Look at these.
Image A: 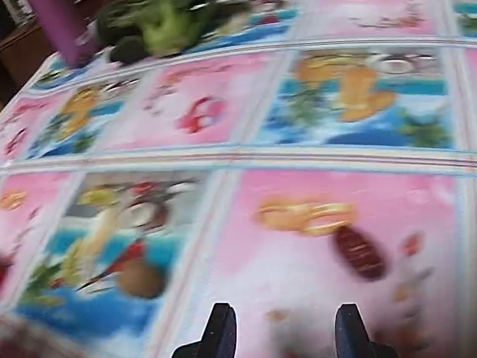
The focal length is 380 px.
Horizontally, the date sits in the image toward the right.
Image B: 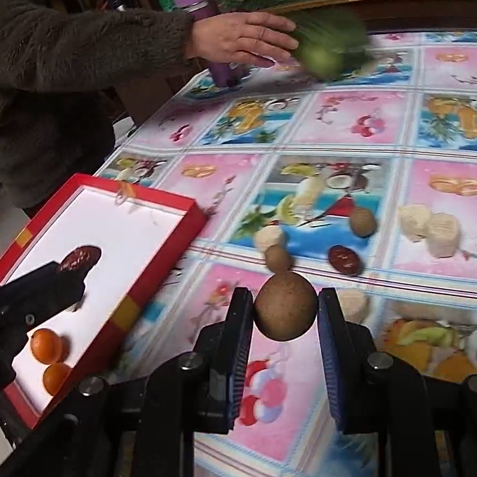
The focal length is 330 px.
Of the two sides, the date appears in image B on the left.
